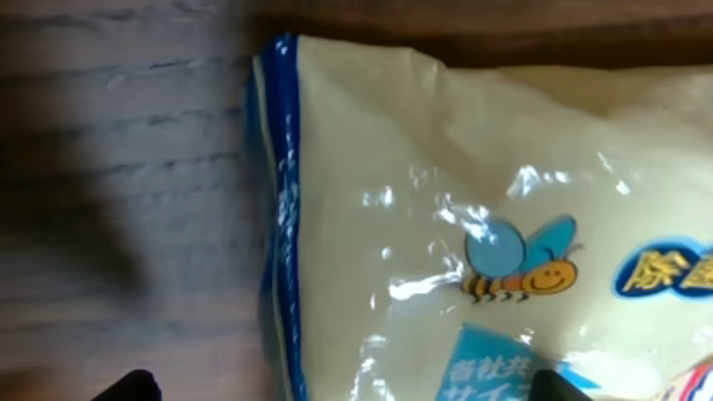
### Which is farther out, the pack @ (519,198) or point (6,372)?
Point (6,372)

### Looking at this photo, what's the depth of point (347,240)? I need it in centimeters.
7.2 cm

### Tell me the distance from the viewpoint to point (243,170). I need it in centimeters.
8.2 cm

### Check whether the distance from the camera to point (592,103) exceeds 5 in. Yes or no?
No

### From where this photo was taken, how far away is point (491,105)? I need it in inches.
2.8 in

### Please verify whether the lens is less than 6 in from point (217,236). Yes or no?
Yes

